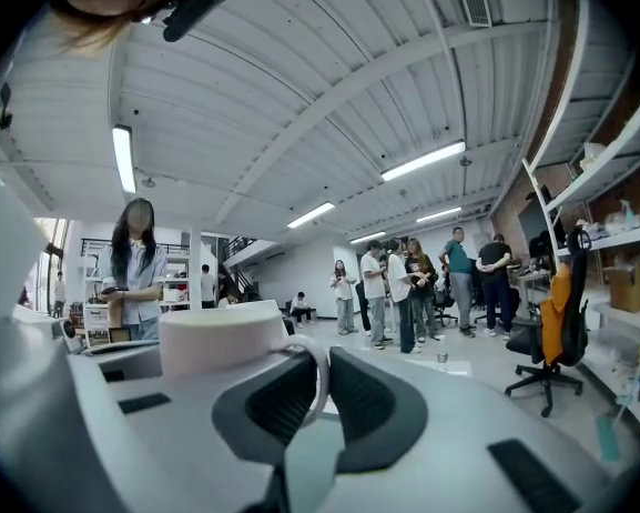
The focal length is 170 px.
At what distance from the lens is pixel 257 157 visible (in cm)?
222.9

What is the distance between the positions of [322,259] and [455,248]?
4.154 metres

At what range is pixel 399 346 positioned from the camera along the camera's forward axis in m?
2.353

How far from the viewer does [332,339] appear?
354.9 centimetres

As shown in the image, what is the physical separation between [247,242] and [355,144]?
5.136 meters

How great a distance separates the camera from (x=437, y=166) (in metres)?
2.674

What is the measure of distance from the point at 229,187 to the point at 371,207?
11.321 ft

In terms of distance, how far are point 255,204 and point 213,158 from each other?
4.969 feet

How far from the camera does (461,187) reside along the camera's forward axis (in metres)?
3.348

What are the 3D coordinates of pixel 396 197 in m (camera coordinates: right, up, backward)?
(1.916, 1.505, -3.897)

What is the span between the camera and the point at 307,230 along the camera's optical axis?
18.347 ft

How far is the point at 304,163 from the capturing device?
2.540 metres

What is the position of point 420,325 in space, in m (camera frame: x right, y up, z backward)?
(1.738, -1.177, -2.487)

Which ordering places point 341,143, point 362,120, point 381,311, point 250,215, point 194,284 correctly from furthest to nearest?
point 250,215 → point 194,284 → point 381,311 → point 341,143 → point 362,120

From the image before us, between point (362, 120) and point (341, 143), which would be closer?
point (362, 120)

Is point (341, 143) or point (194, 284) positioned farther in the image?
point (194, 284)

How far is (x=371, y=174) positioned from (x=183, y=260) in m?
4.173

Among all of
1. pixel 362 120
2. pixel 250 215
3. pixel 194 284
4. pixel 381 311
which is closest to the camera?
pixel 362 120

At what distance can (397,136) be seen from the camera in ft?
6.702

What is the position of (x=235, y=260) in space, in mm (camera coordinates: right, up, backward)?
(-3276, -131, -6106)

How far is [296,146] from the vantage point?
2.157 meters

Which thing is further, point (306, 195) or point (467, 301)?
point (306, 195)

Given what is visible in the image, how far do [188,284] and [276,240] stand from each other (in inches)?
113.31
